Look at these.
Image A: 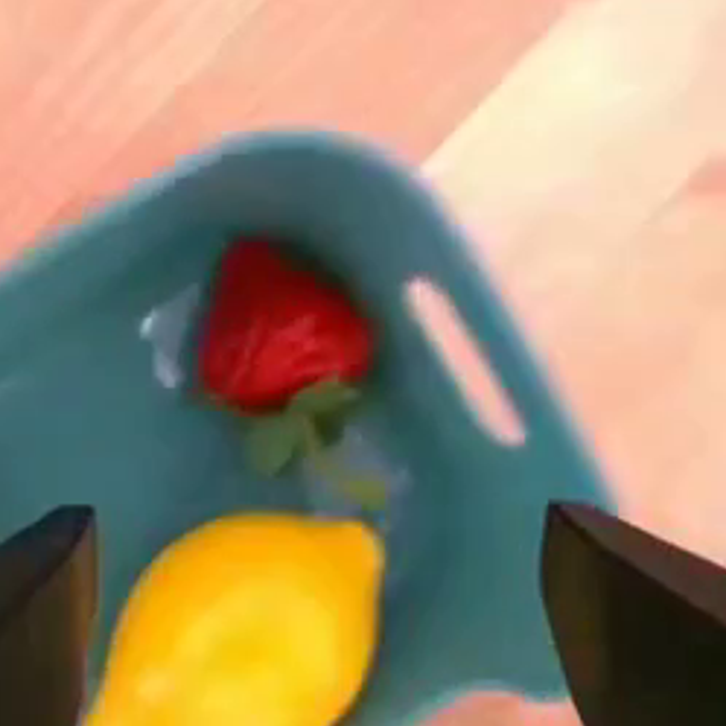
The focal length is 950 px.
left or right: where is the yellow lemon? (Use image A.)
Left
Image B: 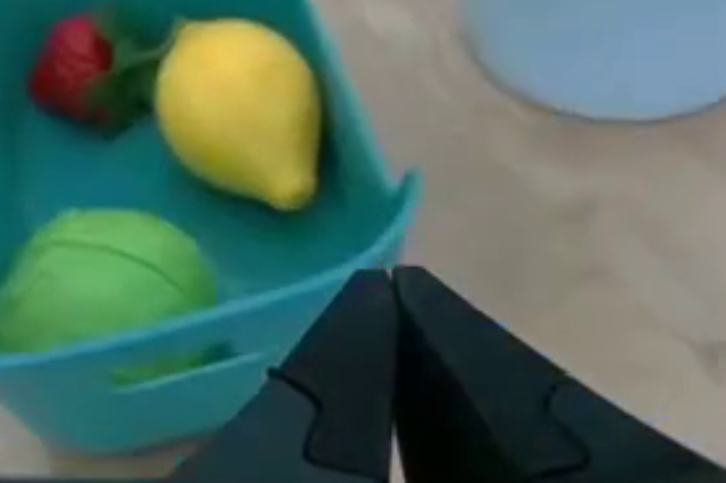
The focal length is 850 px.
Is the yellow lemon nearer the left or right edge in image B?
Left
